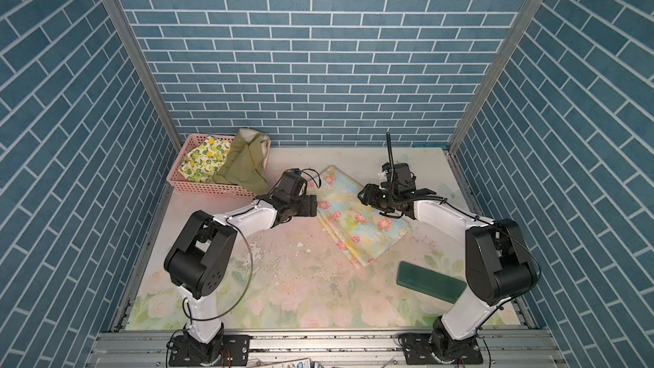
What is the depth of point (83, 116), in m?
0.728
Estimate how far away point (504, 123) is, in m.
0.965
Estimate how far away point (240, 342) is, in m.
0.757
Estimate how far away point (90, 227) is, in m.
0.749
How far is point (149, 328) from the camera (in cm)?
79.2
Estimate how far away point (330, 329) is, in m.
0.802
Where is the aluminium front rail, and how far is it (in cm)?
(528, 367), 77.5 cm
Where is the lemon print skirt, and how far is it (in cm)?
(197, 159), 114.5 cm
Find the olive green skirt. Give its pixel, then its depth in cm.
(244, 164), 107.5 cm
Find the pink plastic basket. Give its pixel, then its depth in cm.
(222, 164), 114.7 cm
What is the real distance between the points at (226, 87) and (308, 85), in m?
0.301
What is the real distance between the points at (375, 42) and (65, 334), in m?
1.152
